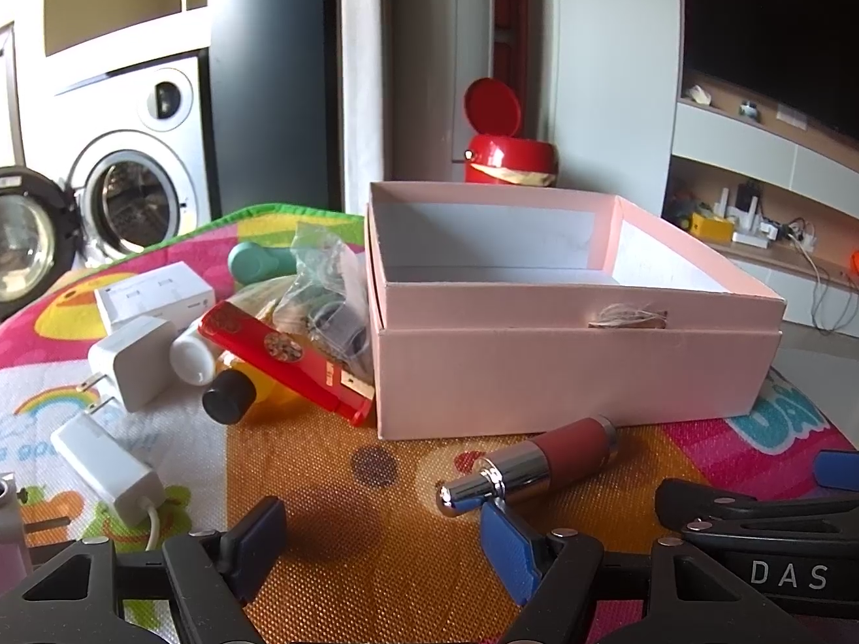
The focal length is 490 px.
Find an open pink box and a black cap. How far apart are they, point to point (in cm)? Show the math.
Open pink box: at (569, 367), depth ~ 18.2 cm
Black cap: at (239, 393), depth ~ 19.9 cm
Difference across the image ~ 13.4 cm
Depth difference = 19.9 - 18.2 = 1.7 cm
Total distance = sqrt(difference across the image**2 + depth difference**2) = sqrt(13.4**2 + 1.7**2) = 13.5 cm
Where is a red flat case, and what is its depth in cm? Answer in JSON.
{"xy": [281, 358], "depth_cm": 19.8}
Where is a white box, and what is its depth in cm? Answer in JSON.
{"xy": [154, 301], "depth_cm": 26.4}
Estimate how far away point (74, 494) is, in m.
0.17
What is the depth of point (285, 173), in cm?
114.5
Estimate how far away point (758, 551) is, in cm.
8.5
